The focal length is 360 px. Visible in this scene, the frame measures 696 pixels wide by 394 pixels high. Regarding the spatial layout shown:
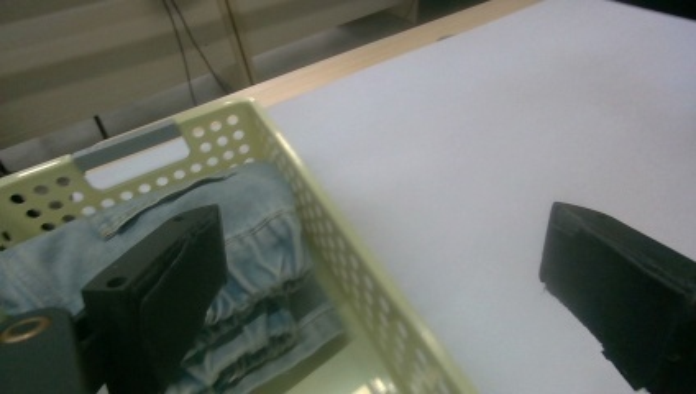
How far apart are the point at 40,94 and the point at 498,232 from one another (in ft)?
4.62

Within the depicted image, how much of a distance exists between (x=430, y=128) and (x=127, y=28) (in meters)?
1.20

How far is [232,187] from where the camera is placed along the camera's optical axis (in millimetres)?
248

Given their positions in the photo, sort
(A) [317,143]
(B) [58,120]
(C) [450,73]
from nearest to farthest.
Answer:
(A) [317,143] → (C) [450,73] → (B) [58,120]

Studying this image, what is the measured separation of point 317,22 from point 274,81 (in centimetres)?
118.6

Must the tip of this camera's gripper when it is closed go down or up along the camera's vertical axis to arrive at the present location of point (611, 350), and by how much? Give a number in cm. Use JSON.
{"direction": "down", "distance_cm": 2.6}

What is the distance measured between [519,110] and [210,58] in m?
1.28

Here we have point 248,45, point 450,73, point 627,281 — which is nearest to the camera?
point 627,281

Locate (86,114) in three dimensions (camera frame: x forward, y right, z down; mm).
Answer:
(1215, -899, -283)

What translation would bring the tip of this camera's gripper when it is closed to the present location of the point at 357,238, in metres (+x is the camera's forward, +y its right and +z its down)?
(0.074, -0.005, 0.016)

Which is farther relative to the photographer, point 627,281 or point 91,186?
point 91,186

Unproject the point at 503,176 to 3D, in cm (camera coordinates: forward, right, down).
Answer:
(32.3, 14.2, -1.8)

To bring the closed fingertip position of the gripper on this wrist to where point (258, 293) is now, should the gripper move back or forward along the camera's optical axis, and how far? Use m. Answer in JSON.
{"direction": "forward", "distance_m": 0.087}

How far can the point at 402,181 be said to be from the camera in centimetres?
32.9

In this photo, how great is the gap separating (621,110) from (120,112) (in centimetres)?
182.1

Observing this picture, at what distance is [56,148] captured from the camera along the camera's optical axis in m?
1.49

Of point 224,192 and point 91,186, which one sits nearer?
point 224,192

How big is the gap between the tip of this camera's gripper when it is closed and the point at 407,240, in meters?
0.18

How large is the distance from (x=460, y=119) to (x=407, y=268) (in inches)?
7.84

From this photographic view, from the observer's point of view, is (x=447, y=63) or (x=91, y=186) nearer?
(x=91, y=186)

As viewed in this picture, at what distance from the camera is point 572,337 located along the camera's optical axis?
0.22m

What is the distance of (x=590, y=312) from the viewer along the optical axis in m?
0.08

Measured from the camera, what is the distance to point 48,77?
109.3cm

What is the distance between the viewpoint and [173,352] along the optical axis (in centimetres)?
7.1

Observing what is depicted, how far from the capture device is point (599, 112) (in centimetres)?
37.7

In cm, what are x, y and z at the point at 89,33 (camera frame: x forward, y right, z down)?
(109.0, -79.6, -50.3)

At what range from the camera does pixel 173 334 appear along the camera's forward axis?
0.232ft
